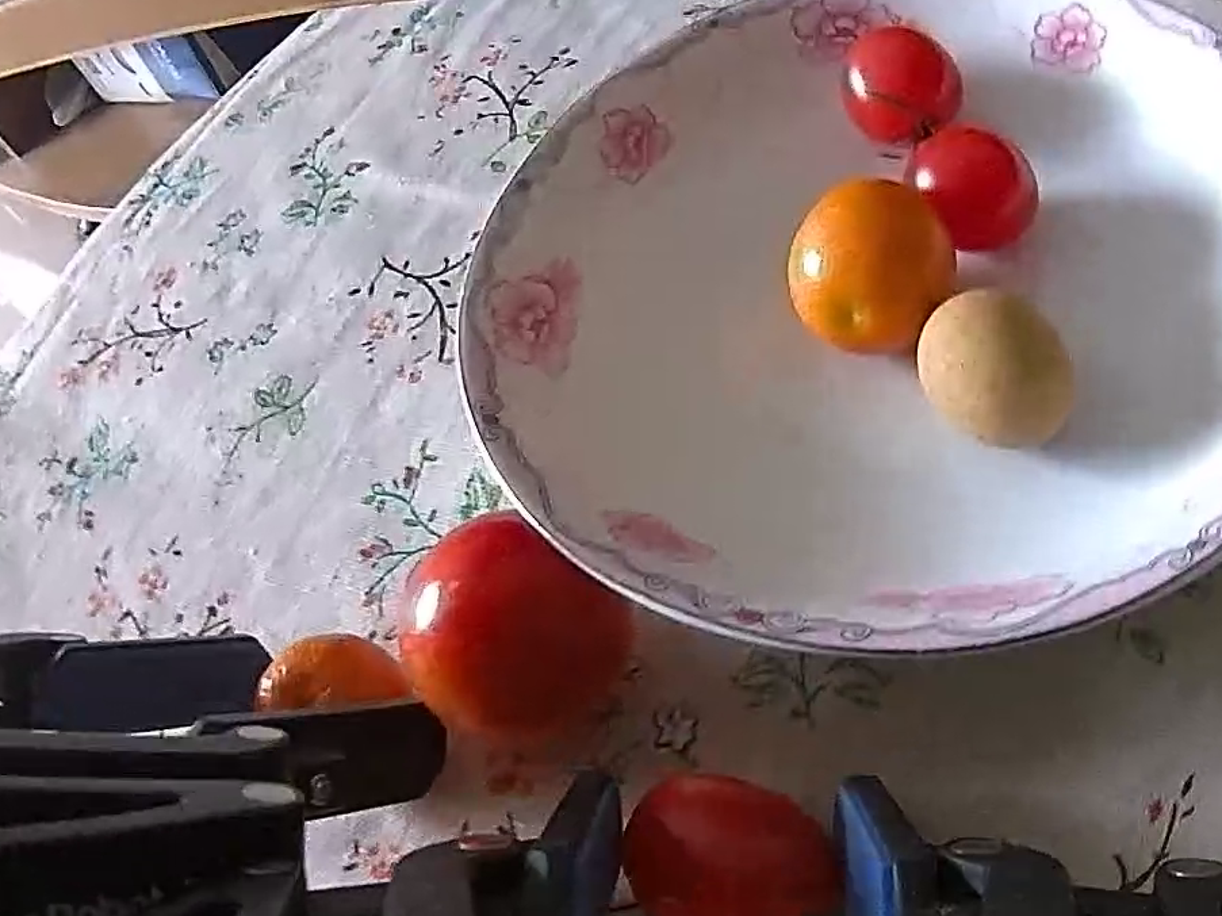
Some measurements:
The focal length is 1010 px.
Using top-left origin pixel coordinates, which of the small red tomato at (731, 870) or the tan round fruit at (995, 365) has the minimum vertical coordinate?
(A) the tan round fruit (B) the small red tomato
A
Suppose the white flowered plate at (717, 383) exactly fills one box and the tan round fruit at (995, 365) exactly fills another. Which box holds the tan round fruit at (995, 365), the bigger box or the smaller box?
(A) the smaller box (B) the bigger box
A
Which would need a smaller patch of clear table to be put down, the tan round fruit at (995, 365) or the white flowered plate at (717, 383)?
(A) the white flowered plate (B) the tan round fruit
B
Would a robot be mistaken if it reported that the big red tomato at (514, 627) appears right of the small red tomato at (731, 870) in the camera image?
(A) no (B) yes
B
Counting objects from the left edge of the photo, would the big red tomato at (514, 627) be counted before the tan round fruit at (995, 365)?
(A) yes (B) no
A
